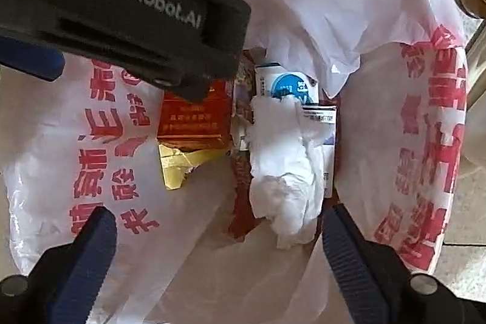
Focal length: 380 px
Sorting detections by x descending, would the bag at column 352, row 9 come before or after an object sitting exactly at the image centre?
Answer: before
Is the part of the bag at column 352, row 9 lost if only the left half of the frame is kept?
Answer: yes
